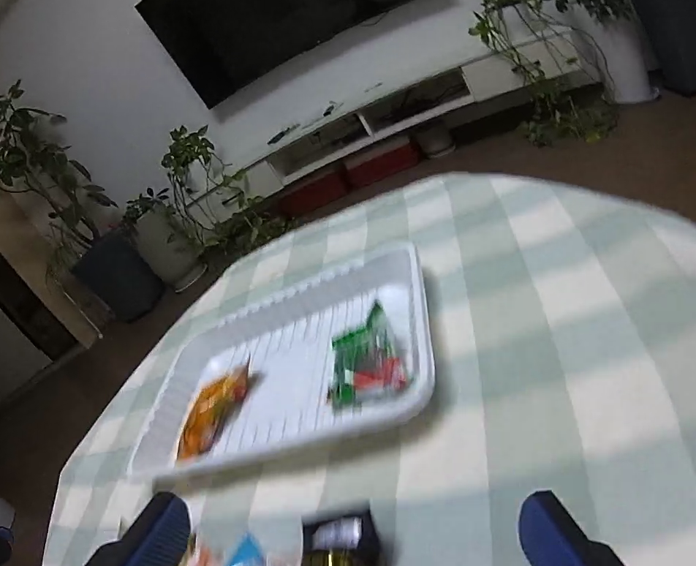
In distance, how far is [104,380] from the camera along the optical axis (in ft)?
6.827

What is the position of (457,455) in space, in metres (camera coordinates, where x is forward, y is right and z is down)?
(0.226, 0.060, 0.092)

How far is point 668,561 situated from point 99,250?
2619mm

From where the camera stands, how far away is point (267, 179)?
2163 mm

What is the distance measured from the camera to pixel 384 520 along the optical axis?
0.702 feet

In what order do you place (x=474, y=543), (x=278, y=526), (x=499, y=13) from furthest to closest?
1. (x=499, y=13)
2. (x=278, y=526)
3. (x=474, y=543)

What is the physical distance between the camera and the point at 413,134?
2008mm

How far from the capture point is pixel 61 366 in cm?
280.9

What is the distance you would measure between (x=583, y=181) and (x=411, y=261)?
50.42 inches

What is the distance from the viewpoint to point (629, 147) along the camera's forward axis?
138.6 centimetres

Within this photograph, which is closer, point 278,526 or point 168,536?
point 168,536

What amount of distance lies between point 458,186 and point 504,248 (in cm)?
16.5

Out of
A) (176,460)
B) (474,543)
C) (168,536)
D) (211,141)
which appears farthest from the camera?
(211,141)

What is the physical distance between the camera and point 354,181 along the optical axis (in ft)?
7.123

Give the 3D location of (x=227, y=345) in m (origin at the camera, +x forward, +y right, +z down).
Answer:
(0.460, -0.127, 0.064)

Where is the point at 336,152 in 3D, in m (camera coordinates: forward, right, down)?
(2.060, -0.053, -0.621)

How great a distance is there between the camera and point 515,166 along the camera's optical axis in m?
1.652

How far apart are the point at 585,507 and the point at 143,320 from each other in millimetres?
2617

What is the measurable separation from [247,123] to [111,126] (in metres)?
0.787

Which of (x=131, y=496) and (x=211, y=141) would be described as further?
(x=211, y=141)

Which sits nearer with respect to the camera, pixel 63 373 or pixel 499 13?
pixel 499 13

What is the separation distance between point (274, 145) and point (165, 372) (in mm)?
1733

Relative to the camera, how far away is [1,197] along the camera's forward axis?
228.5cm
